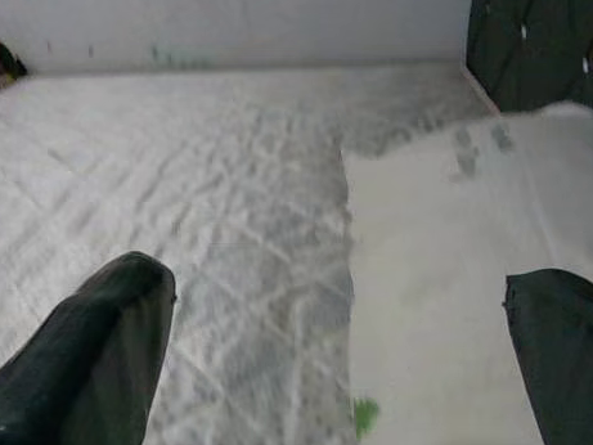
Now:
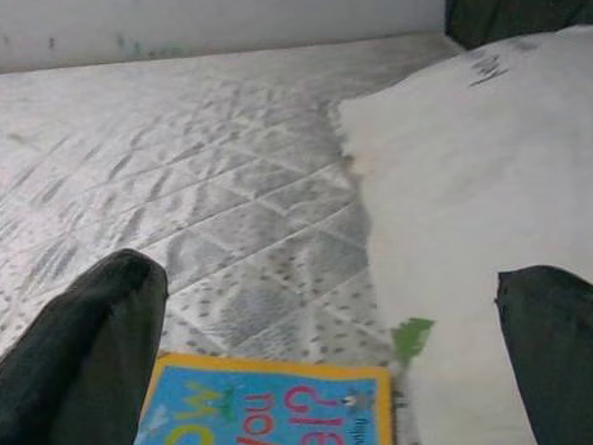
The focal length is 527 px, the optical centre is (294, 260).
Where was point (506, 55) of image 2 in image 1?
[484, 152]
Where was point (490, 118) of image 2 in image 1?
[456, 223]
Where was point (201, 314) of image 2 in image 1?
[205, 358]
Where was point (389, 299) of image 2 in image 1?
[357, 373]
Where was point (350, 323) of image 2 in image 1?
[330, 378]
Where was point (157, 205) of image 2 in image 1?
[177, 242]
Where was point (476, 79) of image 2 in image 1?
[456, 170]
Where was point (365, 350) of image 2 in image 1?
[339, 406]
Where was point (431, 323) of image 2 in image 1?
[378, 408]
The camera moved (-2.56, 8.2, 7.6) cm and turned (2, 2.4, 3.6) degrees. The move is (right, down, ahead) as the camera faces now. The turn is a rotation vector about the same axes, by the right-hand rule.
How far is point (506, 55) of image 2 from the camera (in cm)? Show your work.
Match in image 1: (484, 152)
Lens distortion: small
Corrected for the turn = (484, 152) rotated by (-2, -2.4, -3.6) degrees = (452, 162)
Disparity in y = 162 − 55 = 107 px
Pixels from centre = 162 − 260 = -98 px
Depth = (focal length × move down − pixels from centre × move ahead) ÷ disparity = (527 × 8.2 − (-98) × 7.6) ÷ 107 = (4321.4 − (-744.8)) ÷ 107 = 5066.2 ÷ 107 = 47.3 cm
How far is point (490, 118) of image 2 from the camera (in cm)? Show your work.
Match in image 1: (456, 223)
Lens distortion: small
Corrected for the turn = (456, 223) rotated by (-2, -2.4, -3.6) degrees = (430, 233)
Disparity in y = 233 − 118 = 115 px
Pixels from centre = 233 − 260 = -27 px
Depth = (focal length × move down − pixels from centre × move ahead) ÷ disparity = (527 × 8.2 − (-27) × 7.6) ÷ 115 = (4321.4 − (-205.2)) ÷ 115 = 4526.6 ÷ 115 = 39.4 cm
